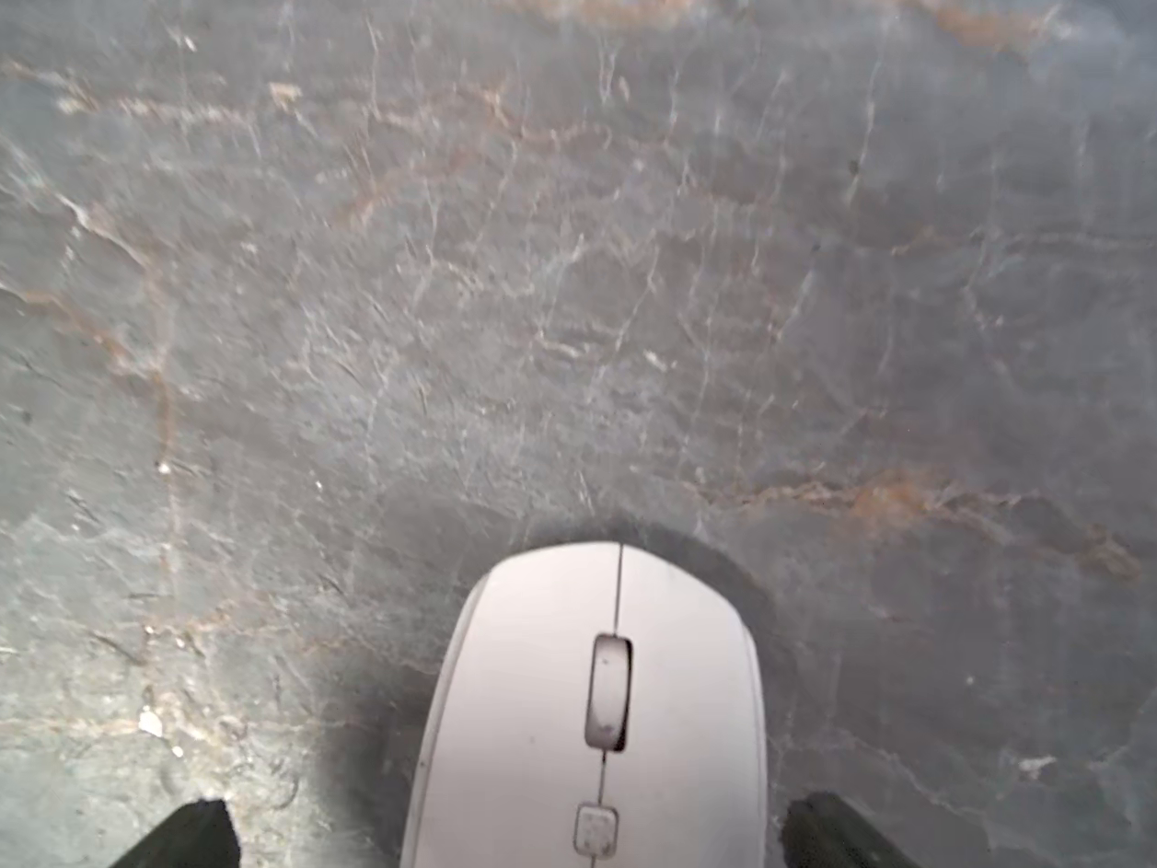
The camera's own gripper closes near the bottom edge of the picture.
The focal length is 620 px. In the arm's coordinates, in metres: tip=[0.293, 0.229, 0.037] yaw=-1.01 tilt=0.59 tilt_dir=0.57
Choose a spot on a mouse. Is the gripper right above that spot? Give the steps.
Mouse: at (586, 820)
Going straight down, the gripper lands at: (513, 850)
Offset right in the image ~ 0.012 m
Offset up in the image ~ 0.004 m
Image right, in the arm's axes = (cos(yaw), sin(yaw)) = (cos(-1.01), sin(-1.01)) = (0.532, -0.847)
Image up, in the arm's axes = (-sin(yaw), cos(yaw)) = (0.847, 0.532)
Move = offset right * image right + offset up * image up = 0.012 * (0.532, -0.847) + 0.004 * (0.847, 0.532) = (0.010, -0.008) m
New position = tip + move = (0.293, 0.229) + (0.010, -0.008) = (0.303, 0.221) m
Distance to move = sqrt(0.010**2 + (-0.008)**2) = 0.013 m
Lined up (within 0.02 m)? 0.013 < 0.02, so yes
